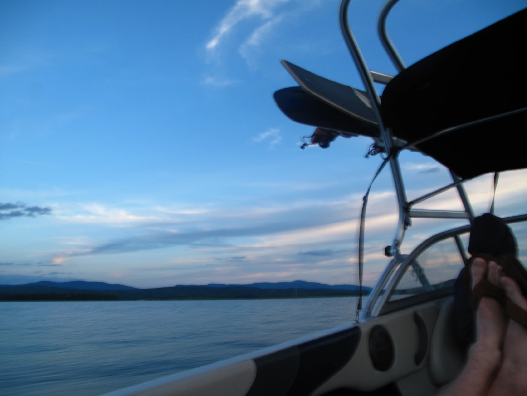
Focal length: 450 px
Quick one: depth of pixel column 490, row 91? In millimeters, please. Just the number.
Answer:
1926
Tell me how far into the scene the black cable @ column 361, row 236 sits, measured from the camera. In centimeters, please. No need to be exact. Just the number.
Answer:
227
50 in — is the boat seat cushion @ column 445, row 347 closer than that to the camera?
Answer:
No.
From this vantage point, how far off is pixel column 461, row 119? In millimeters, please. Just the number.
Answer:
2107
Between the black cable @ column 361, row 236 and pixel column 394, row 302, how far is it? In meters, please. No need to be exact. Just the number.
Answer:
0.35
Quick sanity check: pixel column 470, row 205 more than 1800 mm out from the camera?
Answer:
Yes.
